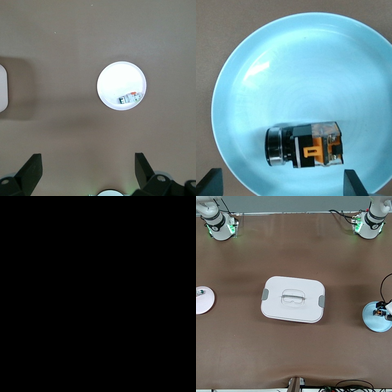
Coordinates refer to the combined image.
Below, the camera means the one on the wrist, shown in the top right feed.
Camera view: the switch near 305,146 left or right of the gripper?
right
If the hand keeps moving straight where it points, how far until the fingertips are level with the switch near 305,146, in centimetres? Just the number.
1.3
